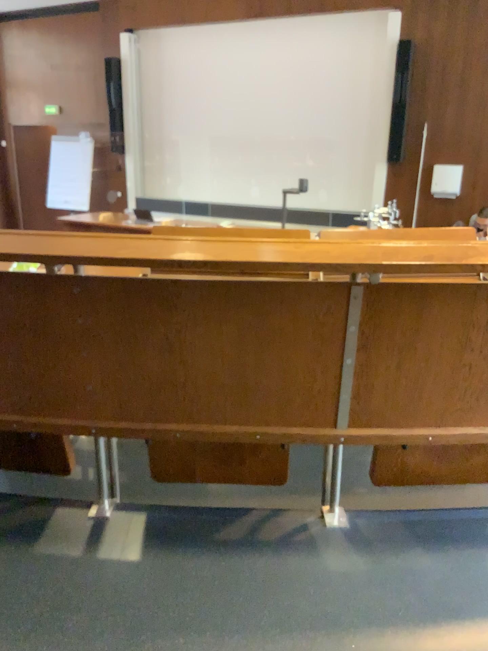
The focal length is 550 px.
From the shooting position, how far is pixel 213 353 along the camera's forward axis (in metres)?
1.36

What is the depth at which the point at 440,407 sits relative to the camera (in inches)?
55.9

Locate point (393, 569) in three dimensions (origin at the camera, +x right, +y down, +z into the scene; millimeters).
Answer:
(367, 611, 1333)

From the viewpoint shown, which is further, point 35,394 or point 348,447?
point 348,447

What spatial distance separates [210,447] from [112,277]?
0.59 m

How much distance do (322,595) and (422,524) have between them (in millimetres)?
395

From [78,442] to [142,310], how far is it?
1020mm

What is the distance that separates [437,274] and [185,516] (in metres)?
0.93

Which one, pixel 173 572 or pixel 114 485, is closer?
pixel 173 572

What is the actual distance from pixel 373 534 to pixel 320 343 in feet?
1.79

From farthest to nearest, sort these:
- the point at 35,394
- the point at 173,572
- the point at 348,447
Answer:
the point at 348,447
the point at 35,394
the point at 173,572

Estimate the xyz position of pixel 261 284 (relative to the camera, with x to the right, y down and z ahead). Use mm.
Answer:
(44, -78, 1271)

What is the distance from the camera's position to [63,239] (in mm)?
1155

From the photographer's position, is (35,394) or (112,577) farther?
(35,394)

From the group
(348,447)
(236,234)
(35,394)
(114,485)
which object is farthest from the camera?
(348,447)

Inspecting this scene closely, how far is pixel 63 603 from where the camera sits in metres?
1.22

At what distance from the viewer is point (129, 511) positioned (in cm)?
152

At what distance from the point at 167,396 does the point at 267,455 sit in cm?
37

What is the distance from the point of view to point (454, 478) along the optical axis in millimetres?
1750

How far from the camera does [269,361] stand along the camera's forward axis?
136 cm

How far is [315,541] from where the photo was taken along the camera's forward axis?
142 centimetres

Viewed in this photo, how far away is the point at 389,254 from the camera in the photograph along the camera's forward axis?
115 cm

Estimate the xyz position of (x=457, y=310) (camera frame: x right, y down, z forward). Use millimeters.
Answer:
(514, -19, 1312)
